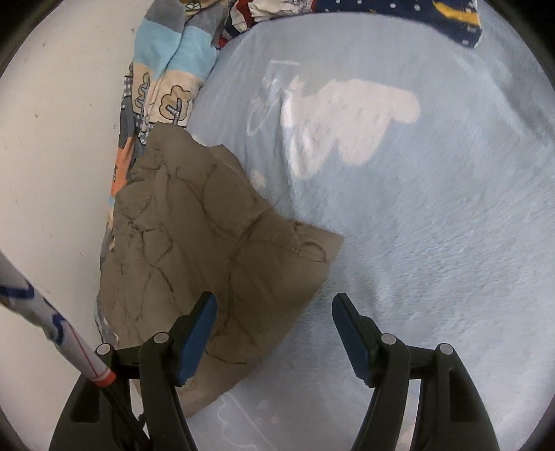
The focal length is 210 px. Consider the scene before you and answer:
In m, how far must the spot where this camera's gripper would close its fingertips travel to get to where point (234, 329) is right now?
0.057

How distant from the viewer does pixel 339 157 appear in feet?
0.478

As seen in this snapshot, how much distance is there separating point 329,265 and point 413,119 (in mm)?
121

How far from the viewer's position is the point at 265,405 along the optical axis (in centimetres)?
17.5

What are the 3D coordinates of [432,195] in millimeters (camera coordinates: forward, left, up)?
(98, -93, 25)

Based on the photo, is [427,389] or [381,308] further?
[381,308]

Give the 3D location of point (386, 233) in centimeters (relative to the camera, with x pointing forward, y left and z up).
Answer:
(11.9, -6.9, 0.3)

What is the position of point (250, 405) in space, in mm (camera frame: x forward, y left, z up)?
(189, 27, -191)

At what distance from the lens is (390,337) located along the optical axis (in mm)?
69

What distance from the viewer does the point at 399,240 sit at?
11.2 cm

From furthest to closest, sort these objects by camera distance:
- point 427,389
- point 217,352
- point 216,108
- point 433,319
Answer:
1. point 216,108
2. point 217,352
3. point 433,319
4. point 427,389

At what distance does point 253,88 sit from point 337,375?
0.345 m

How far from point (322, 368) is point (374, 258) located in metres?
0.094

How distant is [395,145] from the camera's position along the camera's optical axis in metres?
0.116

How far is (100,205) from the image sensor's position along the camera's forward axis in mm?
773

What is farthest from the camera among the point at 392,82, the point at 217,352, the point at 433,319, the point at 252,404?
the point at 252,404

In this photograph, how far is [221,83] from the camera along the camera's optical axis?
1.104 ft

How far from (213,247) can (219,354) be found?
0.094m

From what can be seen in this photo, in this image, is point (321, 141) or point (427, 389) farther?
point (321, 141)

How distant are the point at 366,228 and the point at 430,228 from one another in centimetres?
4.3

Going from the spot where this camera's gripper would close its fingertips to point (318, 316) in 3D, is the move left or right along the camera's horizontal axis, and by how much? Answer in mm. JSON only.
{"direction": "right", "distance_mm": 32}

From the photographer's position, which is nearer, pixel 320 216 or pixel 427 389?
pixel 427 389

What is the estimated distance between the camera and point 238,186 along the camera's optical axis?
0.562 feet

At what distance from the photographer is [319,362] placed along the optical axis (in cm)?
14.4

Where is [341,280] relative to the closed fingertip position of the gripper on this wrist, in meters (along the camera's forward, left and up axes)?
(0.012, -0.046, 0.008)

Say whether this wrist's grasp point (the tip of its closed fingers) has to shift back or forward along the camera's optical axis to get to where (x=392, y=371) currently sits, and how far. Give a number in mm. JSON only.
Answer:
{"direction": "back", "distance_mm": 76}

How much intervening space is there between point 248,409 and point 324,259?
207 mm
